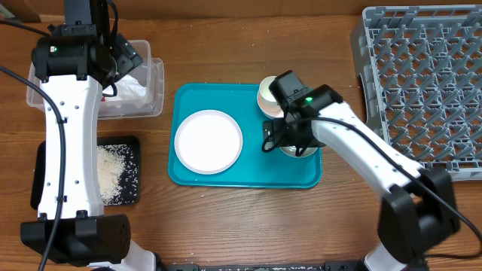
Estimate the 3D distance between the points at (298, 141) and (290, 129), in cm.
3.3
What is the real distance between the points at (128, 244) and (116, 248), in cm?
4.9
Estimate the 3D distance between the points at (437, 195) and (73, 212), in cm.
46.8
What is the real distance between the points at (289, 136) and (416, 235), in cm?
33.7
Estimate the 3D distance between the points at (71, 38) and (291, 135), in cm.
43.5
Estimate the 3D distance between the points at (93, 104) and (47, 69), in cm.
6.9
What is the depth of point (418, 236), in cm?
43.8
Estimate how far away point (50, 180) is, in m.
0.41
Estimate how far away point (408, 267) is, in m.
0.47
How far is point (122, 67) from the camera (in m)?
0.63
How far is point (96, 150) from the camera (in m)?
0.46
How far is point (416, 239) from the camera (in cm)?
43.8
